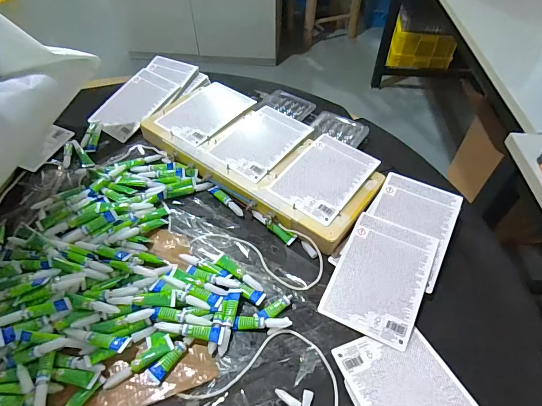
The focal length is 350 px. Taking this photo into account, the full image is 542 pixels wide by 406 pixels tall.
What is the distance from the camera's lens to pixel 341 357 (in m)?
0.42

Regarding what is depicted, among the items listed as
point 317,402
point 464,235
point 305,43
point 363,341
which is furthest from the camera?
point 305,43

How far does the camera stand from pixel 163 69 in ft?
2.46

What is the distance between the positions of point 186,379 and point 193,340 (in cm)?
4.3

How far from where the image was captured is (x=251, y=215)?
556mm

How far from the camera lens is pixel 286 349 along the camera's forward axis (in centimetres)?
42.9

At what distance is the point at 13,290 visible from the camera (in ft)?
1.43

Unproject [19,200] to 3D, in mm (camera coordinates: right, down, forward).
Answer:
(-414, -4, 575)

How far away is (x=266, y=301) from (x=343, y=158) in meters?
0.27

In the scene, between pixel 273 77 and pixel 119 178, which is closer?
pixel 119 178

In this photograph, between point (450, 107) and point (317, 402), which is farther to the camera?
point (450, 107)

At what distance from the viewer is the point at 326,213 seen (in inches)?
20.36

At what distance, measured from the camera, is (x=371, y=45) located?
94.69 inches

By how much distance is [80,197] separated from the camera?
0.56 m

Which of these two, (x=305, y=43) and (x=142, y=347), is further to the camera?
(x=305, y=43)

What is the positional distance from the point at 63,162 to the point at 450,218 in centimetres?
65.0

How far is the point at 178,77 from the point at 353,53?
1.95m

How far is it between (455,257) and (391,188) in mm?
136

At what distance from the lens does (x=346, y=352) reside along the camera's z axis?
42.5 centimetres

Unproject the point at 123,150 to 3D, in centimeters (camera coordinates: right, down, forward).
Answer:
(-27.5, -9.8, 65.0)

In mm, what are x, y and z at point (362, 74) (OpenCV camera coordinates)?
(585, -824, 2232)

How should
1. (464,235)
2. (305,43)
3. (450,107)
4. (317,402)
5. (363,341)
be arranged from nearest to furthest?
(317,402) → (363,341) → (464,235) → (450,107) → (305,43)

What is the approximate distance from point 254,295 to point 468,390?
10.41 inches
